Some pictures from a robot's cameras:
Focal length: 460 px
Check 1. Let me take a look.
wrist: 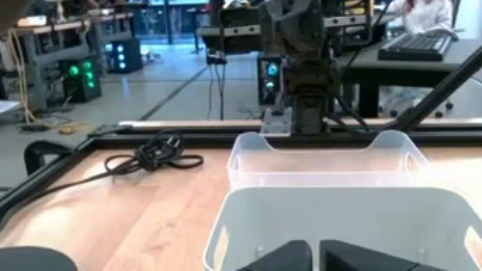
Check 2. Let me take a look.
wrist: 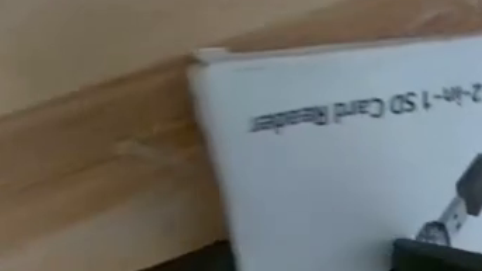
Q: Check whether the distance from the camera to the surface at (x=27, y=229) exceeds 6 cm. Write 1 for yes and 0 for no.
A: 1
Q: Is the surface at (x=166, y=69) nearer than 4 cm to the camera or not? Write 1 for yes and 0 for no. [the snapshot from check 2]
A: 0
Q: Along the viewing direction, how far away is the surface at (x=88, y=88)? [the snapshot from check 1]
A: 436.7 cm
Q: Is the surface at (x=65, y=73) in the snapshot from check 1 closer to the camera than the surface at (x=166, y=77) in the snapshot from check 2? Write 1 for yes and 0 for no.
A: 0
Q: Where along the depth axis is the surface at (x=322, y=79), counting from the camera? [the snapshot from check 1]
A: 70.2 cm
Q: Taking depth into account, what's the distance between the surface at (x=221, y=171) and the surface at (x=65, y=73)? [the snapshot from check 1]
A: 400.5 cm
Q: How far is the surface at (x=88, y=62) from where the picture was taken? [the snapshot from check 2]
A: 7.8 cm
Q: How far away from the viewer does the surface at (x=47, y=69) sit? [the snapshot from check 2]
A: 7.8 cm
